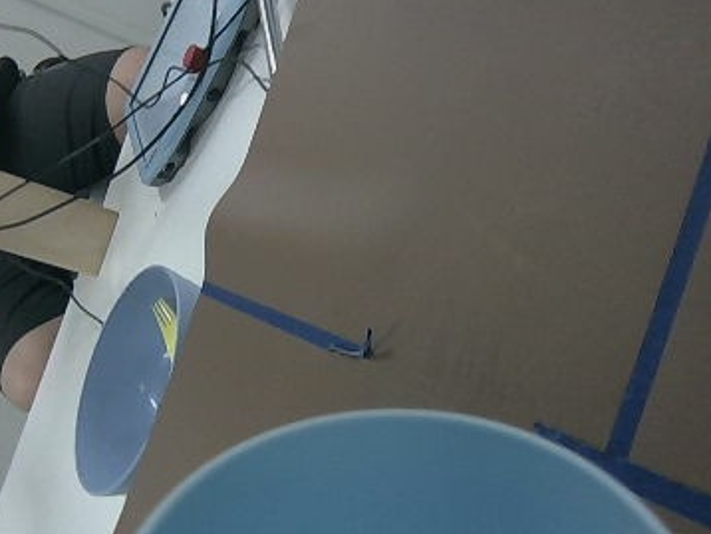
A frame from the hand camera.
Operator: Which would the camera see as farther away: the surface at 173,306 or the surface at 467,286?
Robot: the surface at 173,306
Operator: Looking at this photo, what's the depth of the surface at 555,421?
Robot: ~0.351 metres
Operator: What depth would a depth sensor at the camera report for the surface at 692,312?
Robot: ~0.316 metres
